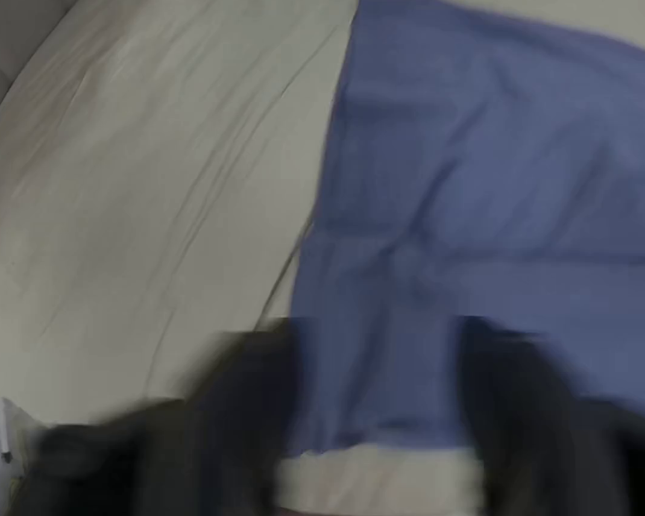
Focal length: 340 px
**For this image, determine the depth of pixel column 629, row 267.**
Around 0.181 m.

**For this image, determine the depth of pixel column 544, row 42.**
Around 0.239 m.

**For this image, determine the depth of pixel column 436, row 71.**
Around 0.238 m.

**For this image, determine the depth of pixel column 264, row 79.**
Around 0.252 m.

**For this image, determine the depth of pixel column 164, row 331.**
Around 0.206 m.

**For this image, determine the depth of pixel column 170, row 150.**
Around 0.243 m.

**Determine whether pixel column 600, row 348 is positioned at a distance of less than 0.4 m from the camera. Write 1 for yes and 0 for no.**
1

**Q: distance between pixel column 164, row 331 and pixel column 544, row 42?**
Around 0.408 m.

